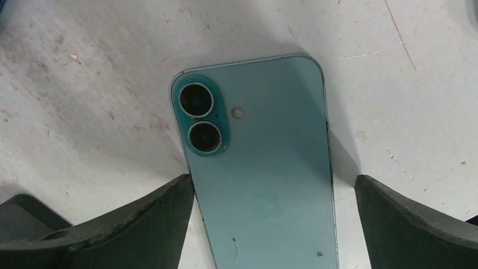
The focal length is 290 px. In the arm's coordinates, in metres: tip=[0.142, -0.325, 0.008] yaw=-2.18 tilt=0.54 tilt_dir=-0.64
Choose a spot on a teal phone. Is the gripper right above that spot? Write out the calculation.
Teal phone: at (249, 105)
Spot straight below the gripper: (275, 180)
Offset right in the picture ≈ -0.011 m
Offset up in the picture ≈ 0.041 m
Picture right, in the arm's axes = (cos(yaw), sin(yaw)) = (cos(-2.18), sin(-2.18)) = (-0.572, -0.820)
Picture up, in the arm's axes = (-sin(yaw), cos(yaw)) = (0.820, -0.572)
Move = offset right × picture right + offset up × picture up = -0.011 × (-0.572, -0.820) + 0.041 × (0.820, -0.572) = (0.040, -0.014) m
Goal = tip + move = (0.142, -0.325) + (0.040, -0.014) = (0.182, -0.339) m
Length of the move = √(0.040² + (-0.014)²) = 0.042 m
Lined up (within 0.02 m)? 0.042 ≥ 0.02, so no
